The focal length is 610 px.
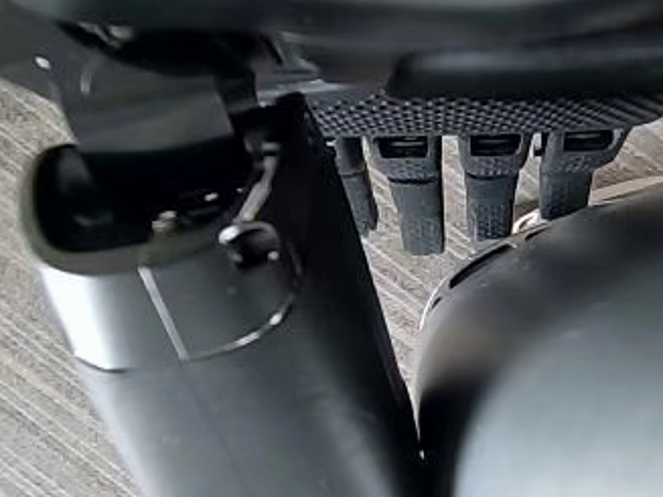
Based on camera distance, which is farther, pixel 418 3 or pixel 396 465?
pixel 396 465

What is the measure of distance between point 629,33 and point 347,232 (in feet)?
0.119

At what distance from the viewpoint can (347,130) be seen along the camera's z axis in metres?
0.091

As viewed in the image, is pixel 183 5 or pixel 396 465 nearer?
pixel 183 5

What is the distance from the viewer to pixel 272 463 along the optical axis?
6.9 centimetres

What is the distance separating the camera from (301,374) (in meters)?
0.067

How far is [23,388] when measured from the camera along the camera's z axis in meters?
0.746

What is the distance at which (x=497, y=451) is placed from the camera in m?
0.077

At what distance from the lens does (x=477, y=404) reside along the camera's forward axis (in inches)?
3.28

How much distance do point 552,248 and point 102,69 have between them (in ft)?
0.244

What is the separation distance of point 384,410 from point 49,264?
0.132 feet

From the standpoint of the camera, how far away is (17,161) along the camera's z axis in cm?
73.0

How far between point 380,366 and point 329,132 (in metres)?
0.034

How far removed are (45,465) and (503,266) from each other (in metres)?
0.770

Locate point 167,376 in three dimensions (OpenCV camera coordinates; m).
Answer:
(-0.016, 0.013, 0.064)

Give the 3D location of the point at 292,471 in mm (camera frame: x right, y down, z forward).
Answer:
(-4, 26, 70)

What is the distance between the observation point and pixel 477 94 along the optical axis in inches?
2.70

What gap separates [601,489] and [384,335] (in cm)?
3.2

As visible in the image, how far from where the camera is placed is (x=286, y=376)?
66 mm

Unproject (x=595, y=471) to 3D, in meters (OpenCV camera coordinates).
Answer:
(0.030, 0.025, 0.064)
